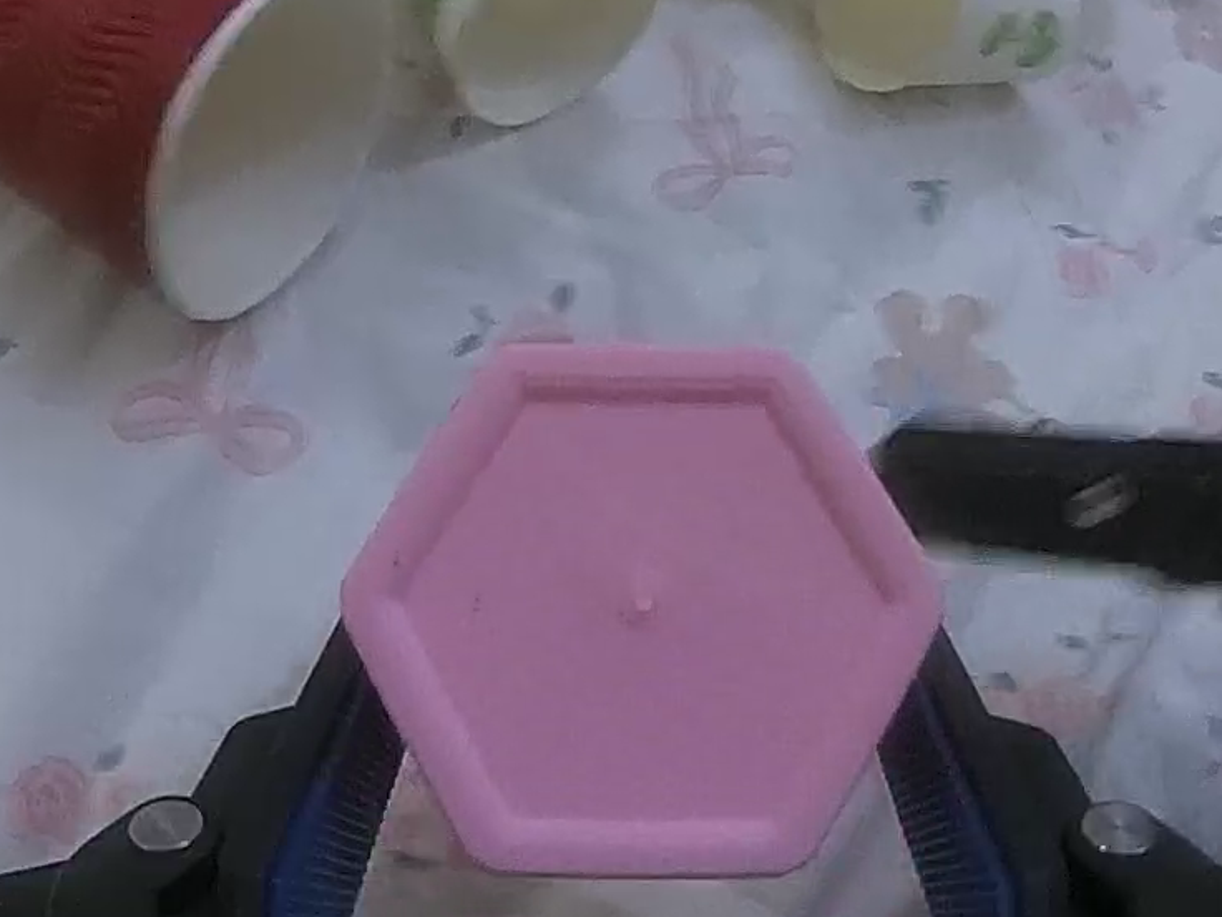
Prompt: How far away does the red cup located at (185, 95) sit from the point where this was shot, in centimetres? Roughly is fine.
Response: roughly 18 cm

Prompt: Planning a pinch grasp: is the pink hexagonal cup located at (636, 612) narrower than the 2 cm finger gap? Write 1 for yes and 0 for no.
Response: 0

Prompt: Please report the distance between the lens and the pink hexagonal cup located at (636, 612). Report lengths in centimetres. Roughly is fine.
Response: roughly 8 cm

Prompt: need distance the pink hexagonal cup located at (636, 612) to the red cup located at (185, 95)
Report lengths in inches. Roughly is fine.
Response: roughly 6 in

